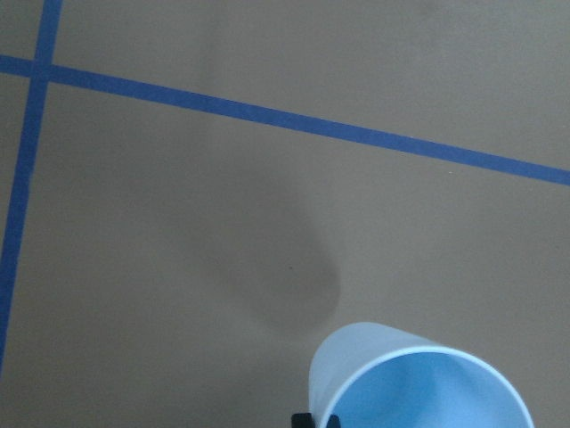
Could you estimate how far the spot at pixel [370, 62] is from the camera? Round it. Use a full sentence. The camera sees the spot at pixel [370, 62] at a depth of 26 cm.
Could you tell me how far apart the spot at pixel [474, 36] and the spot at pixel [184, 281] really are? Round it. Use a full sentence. The segment joining the spot at pixel [474, 36] and the spot at pixel [184, 281] has a length of 24 cm.
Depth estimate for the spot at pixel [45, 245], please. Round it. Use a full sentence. From the look of it, the spot at pixel [45, 245] is 25 cm from the camera.
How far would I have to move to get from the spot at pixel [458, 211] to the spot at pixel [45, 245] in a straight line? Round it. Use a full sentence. The real-world distance between the spot at pixel [458, 211] and the spot at pixel [45, 245] is approximately 26 cm.
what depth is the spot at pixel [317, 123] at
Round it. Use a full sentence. From the lens, the spot at pixel [317, 123] is about 26 cm away.
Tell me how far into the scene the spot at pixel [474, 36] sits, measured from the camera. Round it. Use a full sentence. The camera sees the spot at pixel [474, 36] at a depth of 27 cm.
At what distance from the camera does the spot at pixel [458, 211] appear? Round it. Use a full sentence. The spot at pixel [458, 211] appears at a camera distance of 28 cm.
